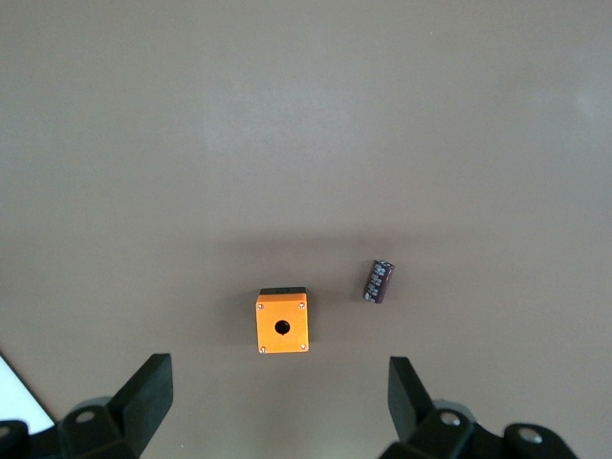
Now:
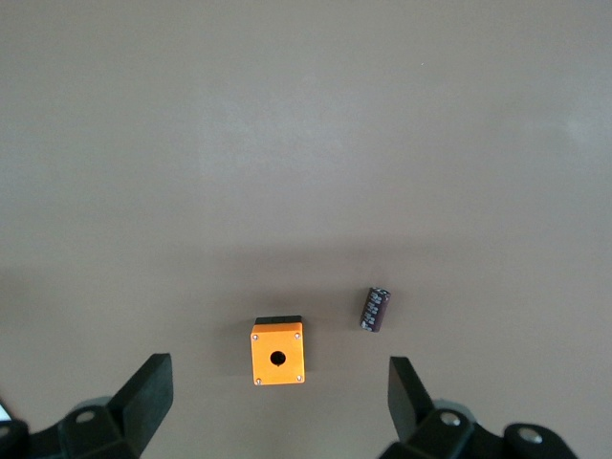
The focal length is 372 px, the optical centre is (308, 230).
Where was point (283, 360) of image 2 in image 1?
[287, 330]
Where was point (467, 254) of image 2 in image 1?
[470, 228]
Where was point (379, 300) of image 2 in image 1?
[382, 272]
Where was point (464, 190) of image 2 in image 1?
[469, 164]
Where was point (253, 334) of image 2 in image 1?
[258, 303]
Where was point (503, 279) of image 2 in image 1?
[506, 253]
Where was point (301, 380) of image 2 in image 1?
[305, 348]
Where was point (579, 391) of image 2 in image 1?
[576, 363]
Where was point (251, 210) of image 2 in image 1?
[256, 182]
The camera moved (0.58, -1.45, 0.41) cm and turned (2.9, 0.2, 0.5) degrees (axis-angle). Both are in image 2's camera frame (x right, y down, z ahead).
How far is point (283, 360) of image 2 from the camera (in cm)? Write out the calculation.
In image 1: (287, 330)
Lens distortion: small
Corrected for the turn = (287, 330) rotated by (-2.9, -0.2, -0.5) degrees = (286, 351)
Shift in y = 351 - 360 = -9 px, too small to triangulate
Estimated depth: about 52.4 cm
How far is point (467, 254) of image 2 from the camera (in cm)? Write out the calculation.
In image 1: (470, 228)
Lens distortion: small
Corrected for the turn = (470, 228) rotated by (-2.9, -0.2, -0.5) degrees = (469, 245)
Shift in y = 245 - 254 = -9 px, too small to triangulate
Estimated depth: about 56.6 cm
